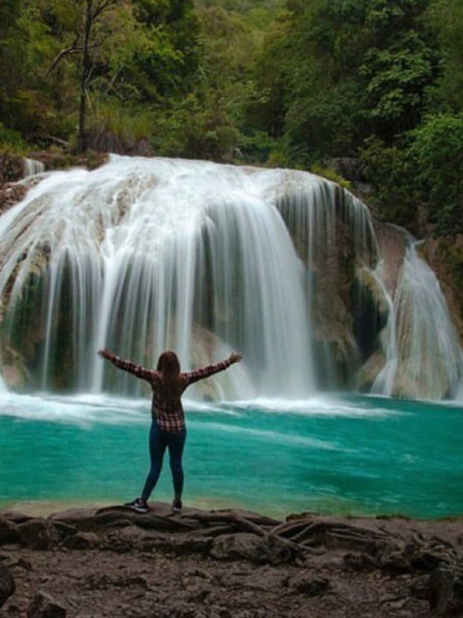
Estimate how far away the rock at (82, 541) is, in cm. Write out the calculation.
Edges: (63, 541), (101, 541)
True size ≈ 26.0 cm
Size in the image = 101 − 63 = 38 px
Focal length ≈ 770 px
Distance from the camera = focal length × true size / size in the image = 770 × 26.0 / 38 = 526.8 cm
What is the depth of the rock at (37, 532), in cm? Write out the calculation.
Edges: (18, 534), (60, 534)
True size ≈ 29.5 cm
Size in the image = 60 − 18 = 42 px
Distance from the camera = focal length × true size / size in the image = 770 × 29.5 / 42 = 540.8 cm
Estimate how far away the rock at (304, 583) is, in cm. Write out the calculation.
Edges: (284, 587), (330, 582)
True size ≈ 27.2 cm
Size in the image = √((330 − 284)² + (587 − 582)²) = 46 px
Distance from the camera = focal length × true size / size in the image = 770 × 27.2 / 46 = 455.3 cm
